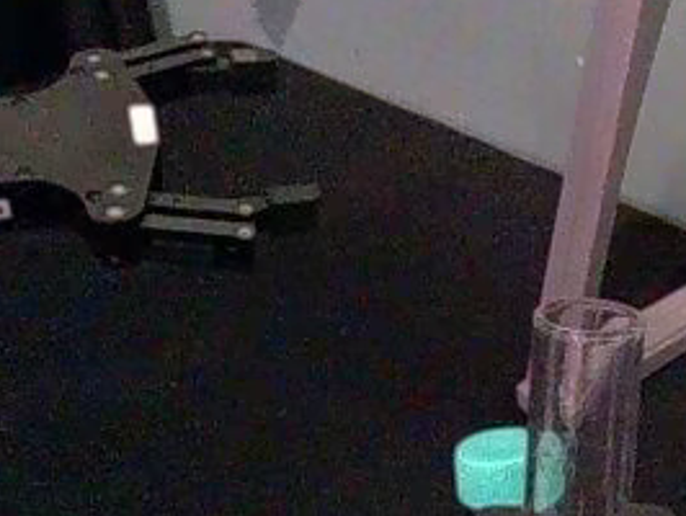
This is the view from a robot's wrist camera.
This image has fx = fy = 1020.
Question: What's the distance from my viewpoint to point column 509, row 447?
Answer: About 226mm

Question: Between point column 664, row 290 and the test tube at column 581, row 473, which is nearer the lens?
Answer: The test tube at column 581, row 473

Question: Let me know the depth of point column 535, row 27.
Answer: About 605mm

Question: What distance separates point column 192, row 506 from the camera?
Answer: About 401mm

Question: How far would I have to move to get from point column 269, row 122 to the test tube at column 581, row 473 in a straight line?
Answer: About 617mm

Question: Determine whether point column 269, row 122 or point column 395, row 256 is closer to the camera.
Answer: Point column 395, row 256

